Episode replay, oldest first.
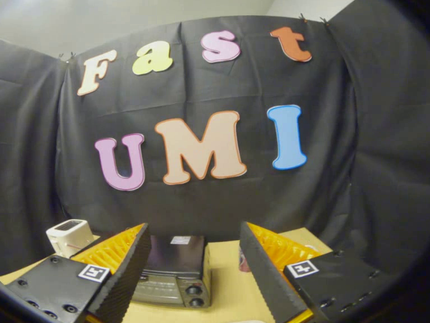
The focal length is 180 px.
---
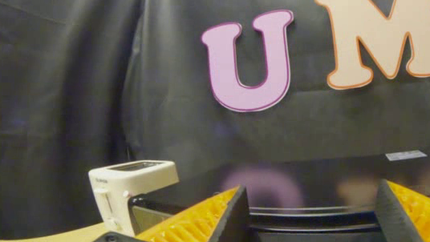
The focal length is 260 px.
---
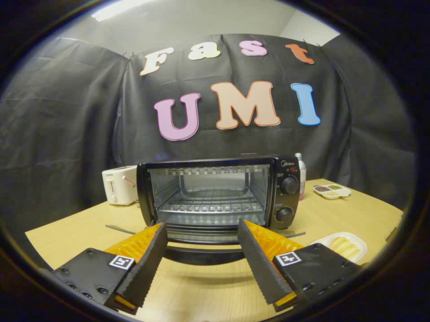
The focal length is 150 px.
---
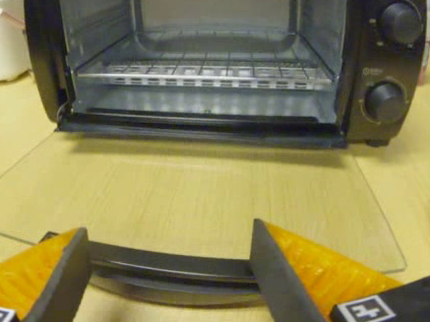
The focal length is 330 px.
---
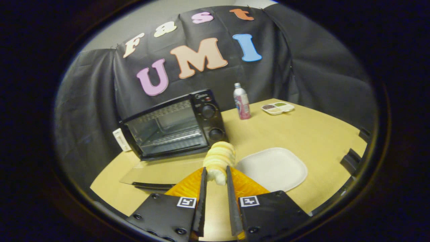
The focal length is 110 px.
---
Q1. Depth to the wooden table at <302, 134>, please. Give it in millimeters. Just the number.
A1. 290

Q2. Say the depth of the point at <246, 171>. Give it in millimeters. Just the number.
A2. 221

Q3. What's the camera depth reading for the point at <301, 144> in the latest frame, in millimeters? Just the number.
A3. 248

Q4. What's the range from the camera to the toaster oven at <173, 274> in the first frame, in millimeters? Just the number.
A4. 302

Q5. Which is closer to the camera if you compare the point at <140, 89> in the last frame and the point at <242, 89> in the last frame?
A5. point at <242, 89> in the last frame

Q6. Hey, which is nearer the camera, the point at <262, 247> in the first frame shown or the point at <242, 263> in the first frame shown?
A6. point at <262, 247> in the first frame shown

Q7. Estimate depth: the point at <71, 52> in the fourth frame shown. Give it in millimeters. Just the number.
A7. 253

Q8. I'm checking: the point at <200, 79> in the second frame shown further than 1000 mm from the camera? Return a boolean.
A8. false

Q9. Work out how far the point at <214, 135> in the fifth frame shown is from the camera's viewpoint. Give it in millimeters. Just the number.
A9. 299

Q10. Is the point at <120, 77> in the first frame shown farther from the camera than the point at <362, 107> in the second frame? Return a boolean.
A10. true

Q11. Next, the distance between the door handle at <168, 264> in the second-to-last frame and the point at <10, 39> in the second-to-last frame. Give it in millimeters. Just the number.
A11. 473

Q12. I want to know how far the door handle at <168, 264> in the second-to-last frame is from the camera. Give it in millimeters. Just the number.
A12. 163

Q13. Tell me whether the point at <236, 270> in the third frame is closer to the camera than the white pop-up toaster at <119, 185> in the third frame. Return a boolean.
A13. true

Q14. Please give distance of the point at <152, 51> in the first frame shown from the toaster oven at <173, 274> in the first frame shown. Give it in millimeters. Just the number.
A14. 1048

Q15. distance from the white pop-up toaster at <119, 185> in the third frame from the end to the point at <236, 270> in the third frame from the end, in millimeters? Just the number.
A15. 487

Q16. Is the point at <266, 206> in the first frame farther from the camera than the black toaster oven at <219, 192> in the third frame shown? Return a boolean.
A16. true

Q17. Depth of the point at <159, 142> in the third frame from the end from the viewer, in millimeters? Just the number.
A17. 829

